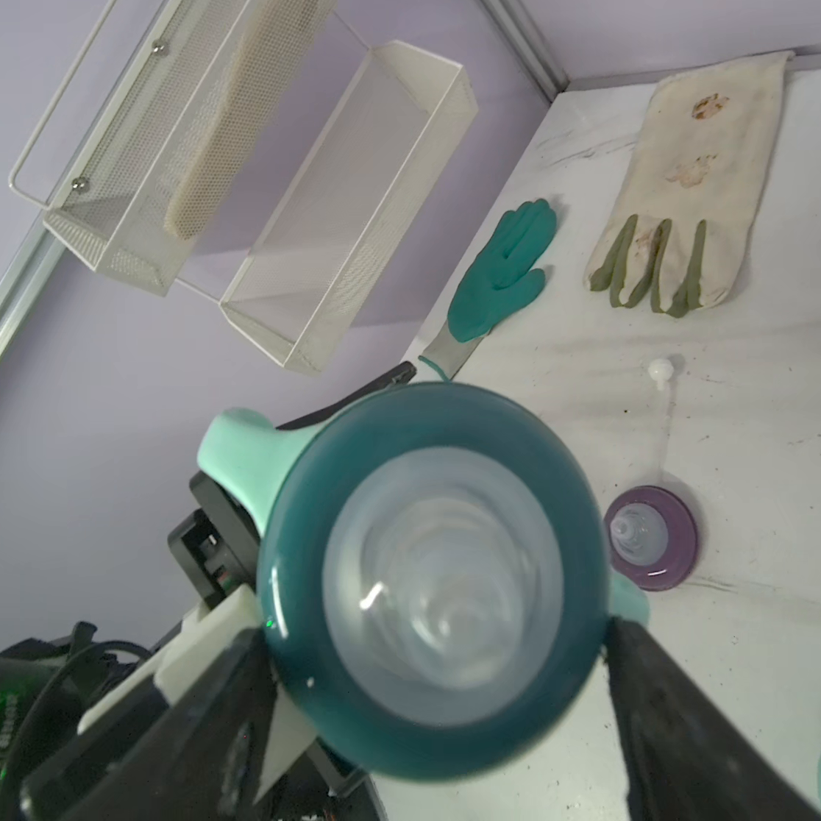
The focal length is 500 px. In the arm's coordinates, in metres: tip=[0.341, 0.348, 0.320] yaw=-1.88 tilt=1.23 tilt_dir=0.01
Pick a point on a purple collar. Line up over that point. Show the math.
Purple collar: pixel (651, 539)
Spot straight below the gripper: (791, 734)
Error right in the image ≈ -0.040 m
Error up in the image ≈ 0.104 m
Image right, in the arm's axes = (cos(yaw), sin(yaw)) = (cos(-1.88), sin(-1.88)) = (-0.304, -0.953)
Image up, in the arm's axes = (-sin(yaw), cos(yaw)) = (0.953, -0.304)
Move = error right × image right + error up × image up = -0.040 × (-0.304, -0.953) + 0.104 × (0.953, -0.304) = (0.111, 0.007) m
New position = tip + move = (0.341, 0.348) + (0.111, 0.007) = (0.452, 0.355) m
Distance to move = √(0.111² + 0.007²) = 0.111 m
Lined up already (within 0.02 m)? 0.111 ≥ 0.02, so no
